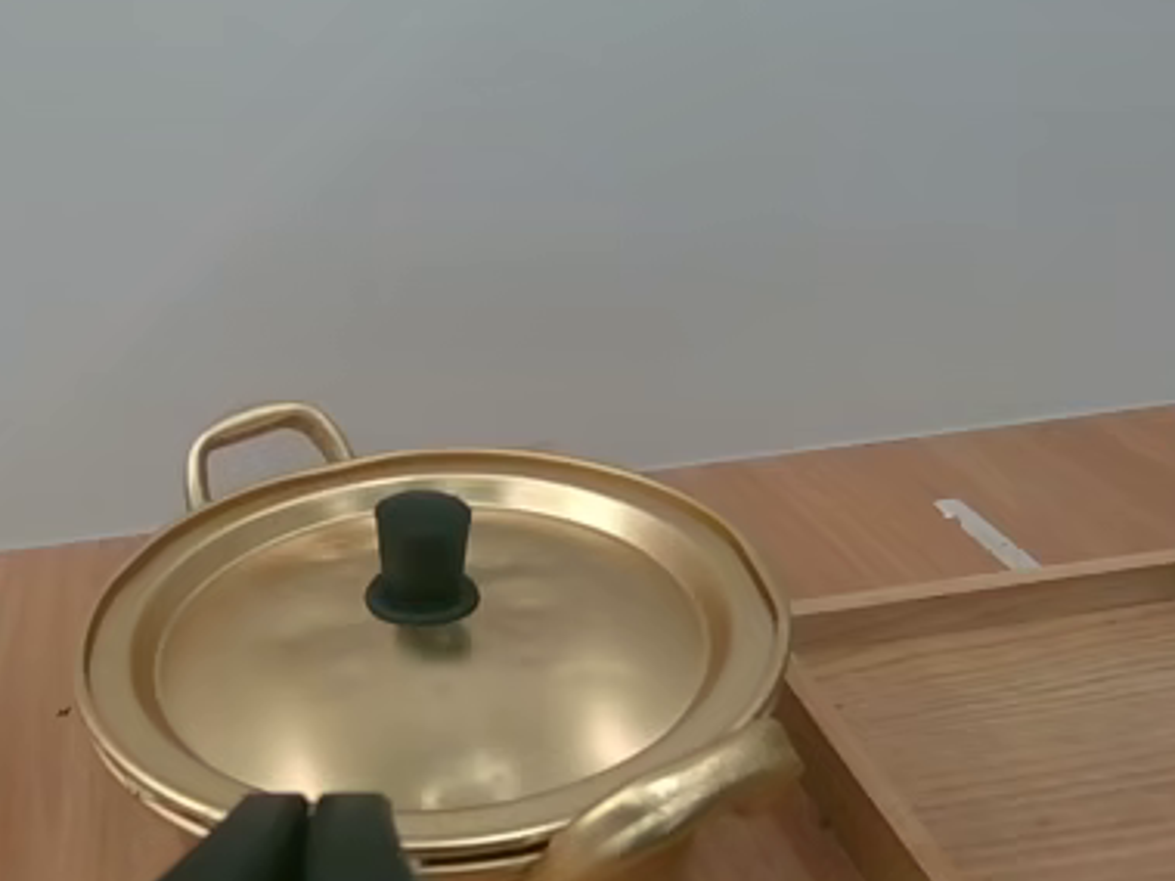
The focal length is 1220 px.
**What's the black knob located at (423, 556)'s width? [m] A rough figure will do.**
Roughly 0.02 meters.

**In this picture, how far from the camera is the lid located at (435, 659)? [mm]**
The lid located at (435, 659) sits about 274 millimeters away.

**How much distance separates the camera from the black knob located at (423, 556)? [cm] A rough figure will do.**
Somewhere near 28 centimeters.

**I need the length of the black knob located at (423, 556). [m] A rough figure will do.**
Roughly 0.03 meters at its longest.

